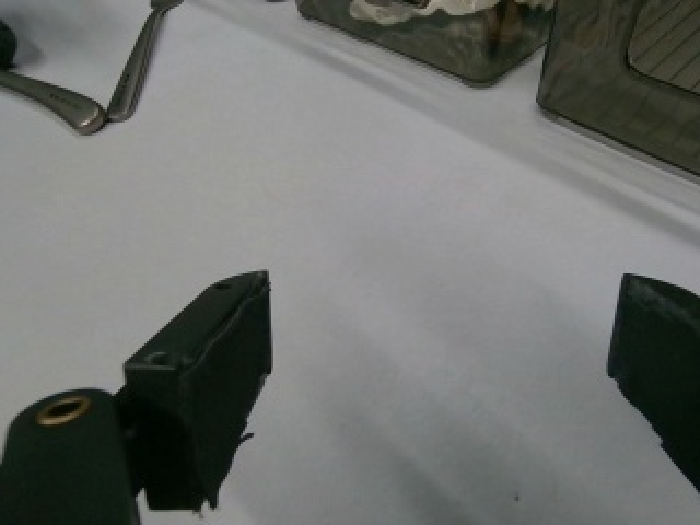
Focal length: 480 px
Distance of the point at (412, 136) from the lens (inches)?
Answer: Roughly 8.2 inches from the viewpoint.
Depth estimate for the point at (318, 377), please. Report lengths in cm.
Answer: I'd say 14.5 centimetres.
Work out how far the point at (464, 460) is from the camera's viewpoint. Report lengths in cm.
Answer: Close to 12.2 centimetres.
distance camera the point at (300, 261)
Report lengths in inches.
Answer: Somewhere near 6.9 inches.
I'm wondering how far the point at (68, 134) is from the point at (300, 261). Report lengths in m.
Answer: Somewhere around 0.161 metres.
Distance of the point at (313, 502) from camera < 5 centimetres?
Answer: No
